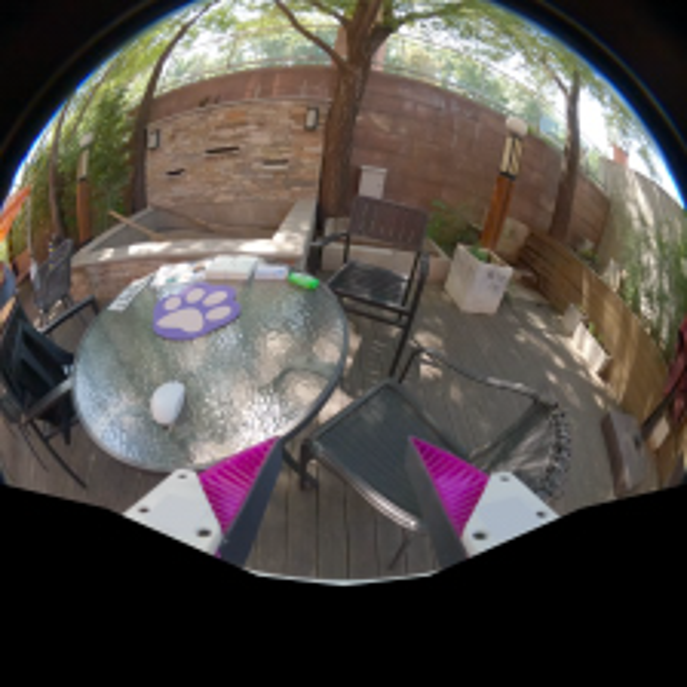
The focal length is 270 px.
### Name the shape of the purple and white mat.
An animal's paw print

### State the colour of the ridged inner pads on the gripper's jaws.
The ridged inner pads are bright magenta.

### Give me the range from the camera to the brick wall at (277, 139). Answer in a sentence.
Seen from the camera, the brick wall at (277, 139) lies at a depth of 2.43 m.

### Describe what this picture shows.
A wide-angle view of a shaded outdoor patio with a glass-topped table, dark chairs, trees and a surrounding wall, with a gripper's two jaws at the bottom.

### Which of the two, the surface at (295, 185) or the white mouse at (167, 403), is further from the camera? Answer in a sentence.
Of the surface at (295, 185) and the white mouse at (167, 403), the one farther from the camera is the surface at (295, 185).

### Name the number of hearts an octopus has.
Three hearts

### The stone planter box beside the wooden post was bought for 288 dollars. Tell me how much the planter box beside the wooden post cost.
The planter box cost 288 dollars.

